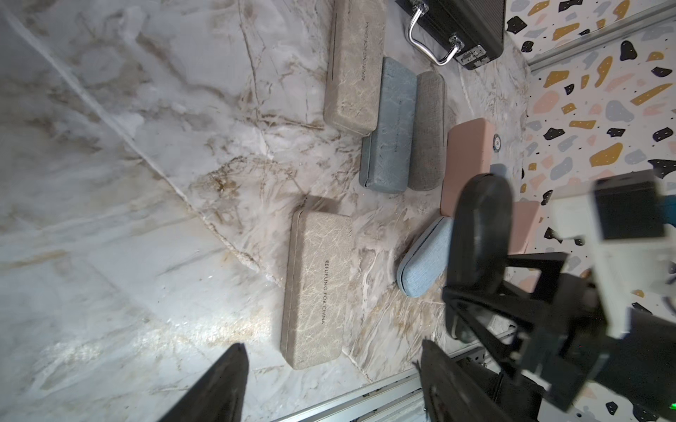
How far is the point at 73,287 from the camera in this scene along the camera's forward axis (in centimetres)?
17.6

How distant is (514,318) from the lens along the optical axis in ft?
0.57

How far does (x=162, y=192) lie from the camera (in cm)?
20.4

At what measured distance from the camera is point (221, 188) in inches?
9.06

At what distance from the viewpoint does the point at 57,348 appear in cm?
17.2

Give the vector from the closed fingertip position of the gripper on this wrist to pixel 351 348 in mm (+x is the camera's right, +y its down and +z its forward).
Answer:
(25, 120, 238)

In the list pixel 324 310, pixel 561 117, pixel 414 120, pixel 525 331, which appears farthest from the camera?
pixel 561 117

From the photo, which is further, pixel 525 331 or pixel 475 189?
pixel 475 189

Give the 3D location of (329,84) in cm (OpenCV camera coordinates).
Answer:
(-0.5, -15.1, 28.4)

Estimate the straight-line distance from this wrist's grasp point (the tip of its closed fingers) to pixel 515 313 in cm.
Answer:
15.4

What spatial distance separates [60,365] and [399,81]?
424 millimetres

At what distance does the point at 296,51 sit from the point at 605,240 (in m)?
0.31

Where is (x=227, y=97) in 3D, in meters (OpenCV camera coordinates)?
(-0.103, -0.111, 0.230)

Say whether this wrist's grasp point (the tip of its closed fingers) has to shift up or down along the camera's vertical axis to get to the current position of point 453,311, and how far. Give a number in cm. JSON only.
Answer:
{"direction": "down", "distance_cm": 3.1}

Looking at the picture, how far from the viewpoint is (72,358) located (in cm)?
17.7

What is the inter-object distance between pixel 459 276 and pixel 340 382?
221 millimetres

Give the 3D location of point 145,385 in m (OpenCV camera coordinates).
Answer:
(-0.161, 0.133, 0.202)

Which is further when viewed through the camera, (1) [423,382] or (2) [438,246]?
(2) [438,246]

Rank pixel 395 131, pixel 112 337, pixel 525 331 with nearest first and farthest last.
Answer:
pixel 525 331, pixel 112 337, pixel 395 131

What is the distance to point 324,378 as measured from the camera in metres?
0.31

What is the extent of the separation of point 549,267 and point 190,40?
0.37 metres

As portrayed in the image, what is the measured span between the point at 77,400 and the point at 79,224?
125 millimetres

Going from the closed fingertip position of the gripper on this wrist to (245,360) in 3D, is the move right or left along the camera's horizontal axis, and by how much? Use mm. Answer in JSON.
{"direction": "left", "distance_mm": 35}

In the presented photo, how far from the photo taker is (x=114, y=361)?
190 mm

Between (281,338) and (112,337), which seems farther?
(281,338)

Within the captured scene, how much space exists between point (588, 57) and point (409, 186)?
71.0cm

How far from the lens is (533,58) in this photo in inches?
27.35
